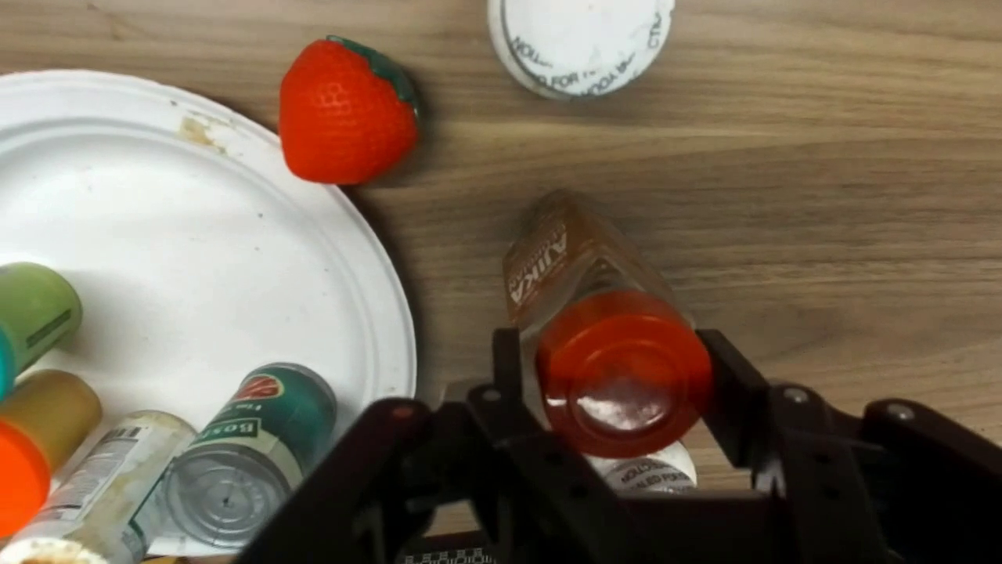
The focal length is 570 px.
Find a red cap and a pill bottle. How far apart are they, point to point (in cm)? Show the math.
Red cap: at (618, 376), depth ≈ 14.3 cm
Pill bottle: at (582, 42), depth ≈ 13.4 cm
Offset across the image ≈ 8.0 cm
Depth offset = 14.3 − 13.4 = 0.9 cm
Total distance = √(offset across the image² + depth offset²) = √(8.0² + 0.9²) = 8.1 cm
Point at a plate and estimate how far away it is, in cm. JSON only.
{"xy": [181, 204], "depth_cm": 22.8}
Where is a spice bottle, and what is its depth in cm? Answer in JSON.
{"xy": [607, 325], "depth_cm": 14.0}
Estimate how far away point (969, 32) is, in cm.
21.6
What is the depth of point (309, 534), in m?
0.085
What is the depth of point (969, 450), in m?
0.104
